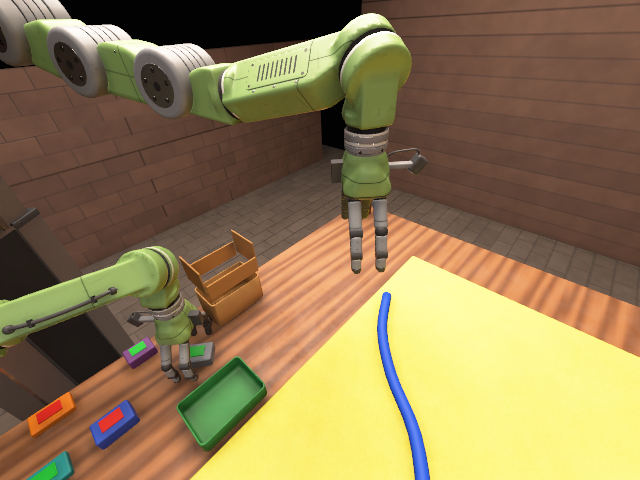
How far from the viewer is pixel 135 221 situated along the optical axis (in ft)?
7.19

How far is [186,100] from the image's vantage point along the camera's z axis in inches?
16.74

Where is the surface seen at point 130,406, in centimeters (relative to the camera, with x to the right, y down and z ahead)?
(-36.3, 31.9, 55.2)

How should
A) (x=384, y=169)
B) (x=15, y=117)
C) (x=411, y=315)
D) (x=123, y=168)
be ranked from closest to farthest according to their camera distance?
(x=384, y=169)
(x=411, y=315)
(x=15, y=117)
(x=123, y=168)

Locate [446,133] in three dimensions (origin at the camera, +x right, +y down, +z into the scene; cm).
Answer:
(97.9, -82.4, 223.2)

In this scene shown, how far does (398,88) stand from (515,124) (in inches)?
80.50

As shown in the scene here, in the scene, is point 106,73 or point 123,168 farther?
point 123,168

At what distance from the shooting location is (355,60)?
307 millimetres

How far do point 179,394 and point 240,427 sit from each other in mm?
154

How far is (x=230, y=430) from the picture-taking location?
527 mm

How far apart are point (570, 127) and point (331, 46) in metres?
2.09

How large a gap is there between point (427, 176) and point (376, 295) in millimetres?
2030

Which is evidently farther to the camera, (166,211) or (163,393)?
(166,211)

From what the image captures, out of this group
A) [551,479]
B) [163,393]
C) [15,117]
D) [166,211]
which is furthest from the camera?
[166,211]

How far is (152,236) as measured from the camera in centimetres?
232.9

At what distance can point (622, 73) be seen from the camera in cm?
149.7

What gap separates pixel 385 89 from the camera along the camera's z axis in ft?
1.10

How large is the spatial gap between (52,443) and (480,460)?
0.76 m

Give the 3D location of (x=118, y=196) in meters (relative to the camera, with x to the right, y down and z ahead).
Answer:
(-1.427, -0.308, 2.043)

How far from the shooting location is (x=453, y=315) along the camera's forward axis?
0.71 meters

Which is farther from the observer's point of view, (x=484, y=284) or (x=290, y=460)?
(x=484, y=284)

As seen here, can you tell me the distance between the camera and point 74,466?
50.1cm

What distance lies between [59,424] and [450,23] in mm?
2604
